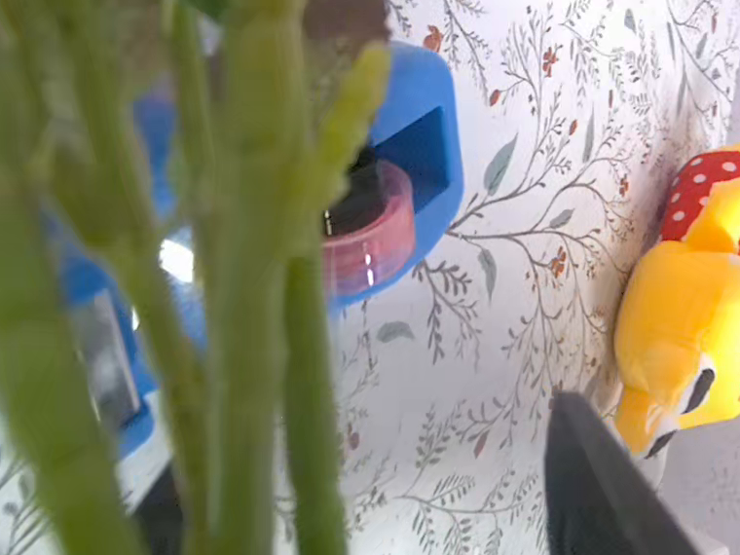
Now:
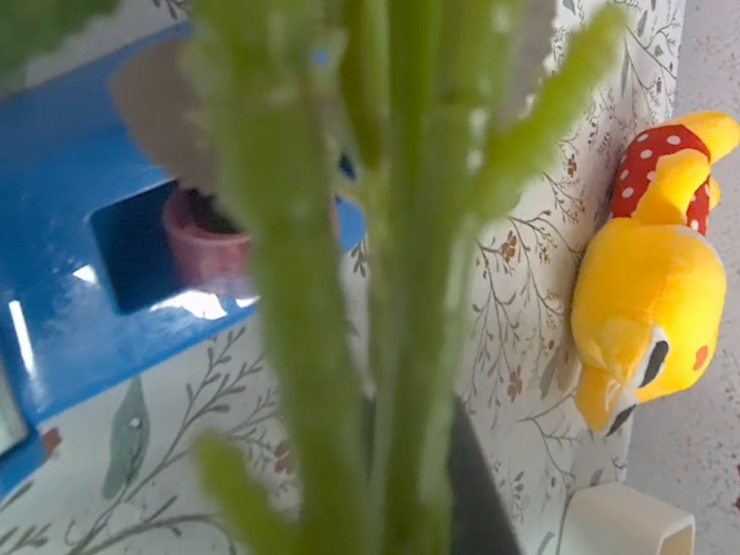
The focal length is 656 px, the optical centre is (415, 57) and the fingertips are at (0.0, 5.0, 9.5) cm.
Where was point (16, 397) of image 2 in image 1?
[131, 370]
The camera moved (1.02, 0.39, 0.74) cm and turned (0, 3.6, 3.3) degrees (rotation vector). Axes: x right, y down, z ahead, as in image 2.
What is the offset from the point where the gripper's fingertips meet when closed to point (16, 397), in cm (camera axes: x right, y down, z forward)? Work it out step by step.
In image 1: (131, 370)
Lens distortion: small
With the camera's turn undone = (131, 370) rotated by (0, -3.6, -3.3) degrees = (100, 397)
Parallax in x = 100 − 16 = 84 px
Pixels from centre = 100 − 415 = -315 px
Depth = (focal length × move right − pixels from centre × move ahead) ÷ parallax = (656 × 1.02 − (-315) × 0.74) ÷ 84 = (669.12 − (-233.1)) ÷ 84 = 902.22 ÷ 84 = 10.7 cm
Right of the camera ≈ -6.5 cm
Down from the camera ≈ 5.2 cm
Offset = (right, down, depth) − fingertips = (-6.5, 5.2, 10.7) − (0.0, 5.0, 9.5) = (-6.5, 0.2, 1.2) cm
Between the fingers? no
